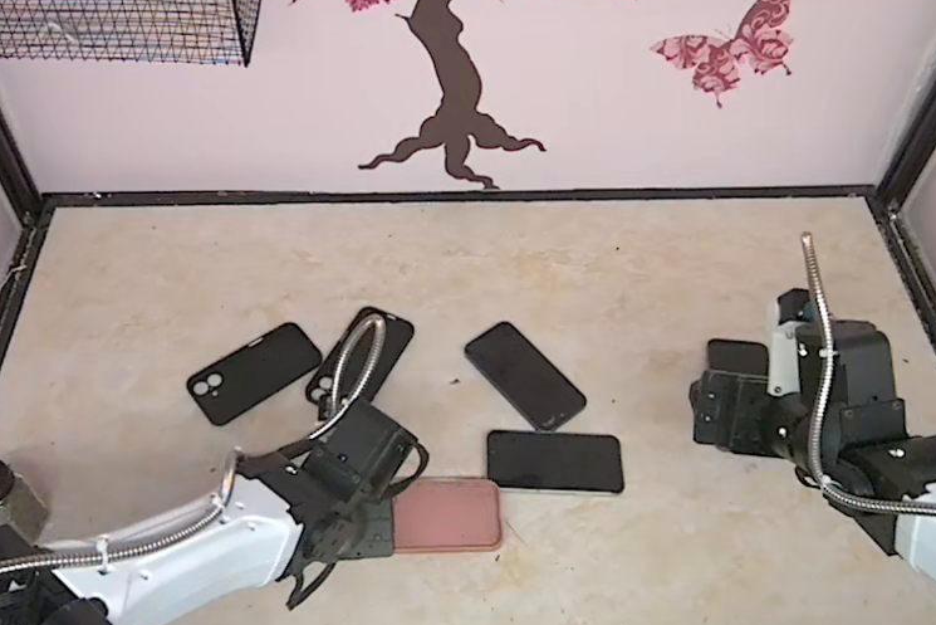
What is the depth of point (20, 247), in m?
1.24
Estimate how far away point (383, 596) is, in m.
0.89
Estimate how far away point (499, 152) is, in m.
1.24
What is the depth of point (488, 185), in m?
1.27
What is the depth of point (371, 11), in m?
1.08
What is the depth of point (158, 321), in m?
1.11
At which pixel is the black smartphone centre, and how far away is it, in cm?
(503, 353), 108.2 cm
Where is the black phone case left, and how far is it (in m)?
(239, 380), 1.051 m
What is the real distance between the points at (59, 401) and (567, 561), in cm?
58.7
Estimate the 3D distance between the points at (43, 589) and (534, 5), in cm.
84.1
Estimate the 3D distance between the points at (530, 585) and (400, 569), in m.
0.13
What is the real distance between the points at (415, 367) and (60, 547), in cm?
60.7
